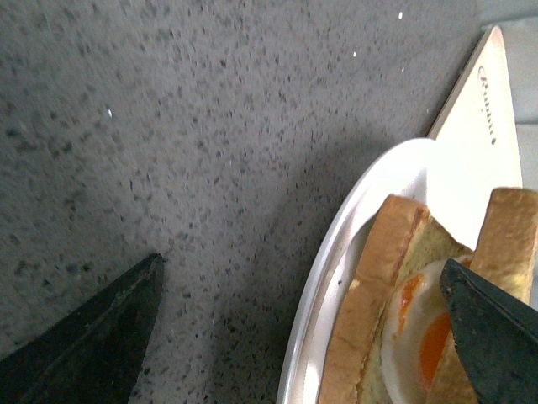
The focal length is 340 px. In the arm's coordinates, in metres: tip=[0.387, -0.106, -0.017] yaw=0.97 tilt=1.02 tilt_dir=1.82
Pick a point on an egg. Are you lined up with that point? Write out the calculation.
Egg: at (417, 321)
Going straight down, the gripper lands at: (298, 277)
Offset right in the picture: about 0.073 m
Offset up in the picture: about -0.020 m
Picture right, in the arm's axes = (cos(yaw), sin(yaw)) = (cos(0.97), sin(0.97)) = (0.565, 0.825)
Picture up, in the arm's axes = (-sin(yaw), cos(yaw)) = (-0.825, 0.565)
Move = offset right * picture right + offset up * picture up = 0.073 * (0.565, 0.825) + (-0.020) * (-0.825, 0.565) = (0.058, 0.049) m
Goal = tip + move = (0.387, -0.106) + (0.058, 0.049) = (0.445, -0.057) m
Length of the move = sqrt(0.058^2 + 0.049^2) = 0.076 m
Lined up (within 0.02 m)? 0.076 >= 0.02, so no
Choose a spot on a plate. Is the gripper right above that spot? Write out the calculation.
Plate: at (426, 170)
Going straight down, the gripper lands at: (298, 277)
Offset right in the picture: about 0.095 m
Offset up in the picture: about 0.053 m
Picture right, in the arm's axes = (cos(yaw), sin(yaw)) = (cos(0.97), sin(0.97)) = (0.565, 0.825)
Picture up, in the arm's axes = (-sin(yaw), cos(yaw)) = (-0.825, 0.565)
Move = offset right * picture right + offset up * picture up = 0.095 * (0.565, 0.825) + 0.053 * (-0.825, 0.565) = (0.010, 0.108) m
Goal = tip + move = (0.387, -0.106) + (0.010, 0.108) = (0.397, 0.002) m
Length of the move = sqrt(0.010^2 + 0.108^2) = 0.108 m
Lined up (within 0.02 m)? 0.108 >= 0.02, so no
